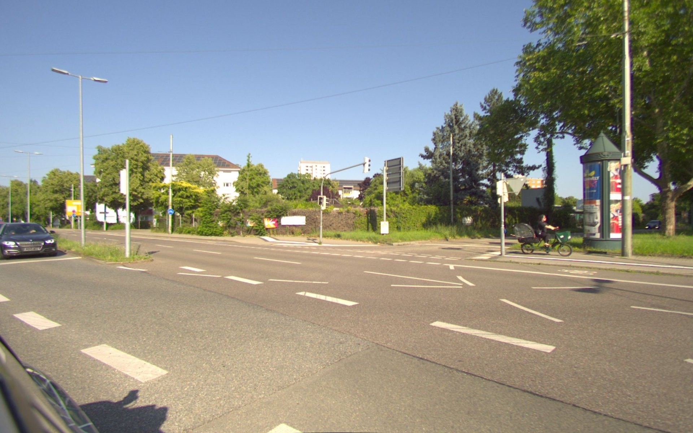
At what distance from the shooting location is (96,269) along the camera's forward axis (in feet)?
37.8

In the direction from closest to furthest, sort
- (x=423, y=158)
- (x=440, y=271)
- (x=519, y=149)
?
(x=440, y=271) < (x=519, y=149) < (x=423, y=158)

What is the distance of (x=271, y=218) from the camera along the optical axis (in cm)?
3140

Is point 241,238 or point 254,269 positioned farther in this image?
point 241,238

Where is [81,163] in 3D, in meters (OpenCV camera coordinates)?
(-13.21, -2.55, 18.29)

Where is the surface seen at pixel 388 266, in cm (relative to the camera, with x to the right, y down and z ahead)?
(152, 160, 1149)

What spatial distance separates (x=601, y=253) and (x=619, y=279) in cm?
826

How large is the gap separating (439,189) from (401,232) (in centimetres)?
775

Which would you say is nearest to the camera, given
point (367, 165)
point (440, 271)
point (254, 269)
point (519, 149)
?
point (440, 271)

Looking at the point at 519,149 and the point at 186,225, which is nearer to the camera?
the point at 519,149

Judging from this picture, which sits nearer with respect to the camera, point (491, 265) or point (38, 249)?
point (491, 265)

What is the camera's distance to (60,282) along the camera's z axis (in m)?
9.00

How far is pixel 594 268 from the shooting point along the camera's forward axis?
36.0ft

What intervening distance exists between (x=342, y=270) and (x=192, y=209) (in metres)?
37.2

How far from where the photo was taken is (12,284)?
29.3 feet

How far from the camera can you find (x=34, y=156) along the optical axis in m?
38.7

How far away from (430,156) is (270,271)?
3497 cm

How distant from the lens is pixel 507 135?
89.3 feet

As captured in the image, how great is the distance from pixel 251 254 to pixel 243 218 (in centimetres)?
1674

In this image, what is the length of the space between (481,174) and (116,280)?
39244mm

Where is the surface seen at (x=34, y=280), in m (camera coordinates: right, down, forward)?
(-7.98, 1.66, 9.38)

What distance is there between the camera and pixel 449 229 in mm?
29216

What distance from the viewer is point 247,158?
5931 centimetres
